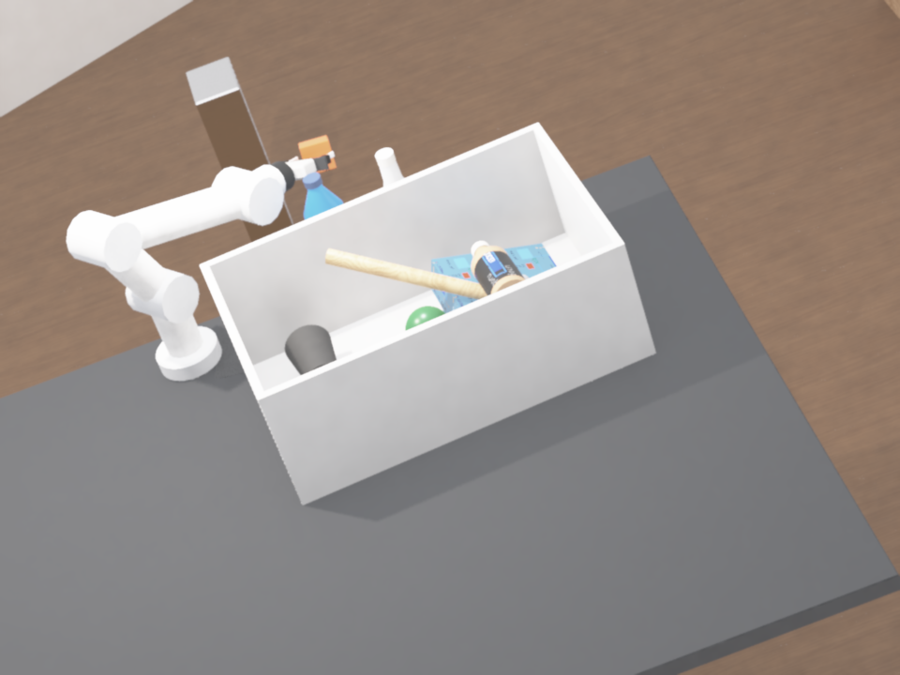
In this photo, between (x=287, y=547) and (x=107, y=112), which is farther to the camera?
(x=107, y=112)

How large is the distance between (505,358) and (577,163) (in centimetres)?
227.2

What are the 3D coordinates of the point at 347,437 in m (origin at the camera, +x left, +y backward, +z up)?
(0.157, -3.799, -0.152)

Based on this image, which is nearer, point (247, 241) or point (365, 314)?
point (365, 314)

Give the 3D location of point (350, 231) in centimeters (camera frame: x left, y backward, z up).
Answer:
(16.3, -406.7, 17.4)

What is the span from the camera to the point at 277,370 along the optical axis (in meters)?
4.12

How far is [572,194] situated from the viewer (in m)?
3.96

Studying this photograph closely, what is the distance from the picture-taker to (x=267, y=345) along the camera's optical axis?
4139 millimetres

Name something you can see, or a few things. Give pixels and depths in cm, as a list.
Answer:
- cup (309, 349): 402.0 cm

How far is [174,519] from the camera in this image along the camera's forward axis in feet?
12.80

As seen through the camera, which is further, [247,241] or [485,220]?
[247,241]

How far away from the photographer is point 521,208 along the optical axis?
4146 mm

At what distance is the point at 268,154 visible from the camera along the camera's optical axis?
253.58 inches

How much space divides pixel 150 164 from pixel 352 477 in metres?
2.87

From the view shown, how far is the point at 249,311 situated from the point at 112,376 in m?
0.31

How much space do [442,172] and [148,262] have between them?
0.50 m

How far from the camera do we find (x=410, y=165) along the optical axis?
20.405 feet

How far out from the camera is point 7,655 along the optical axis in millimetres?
3762
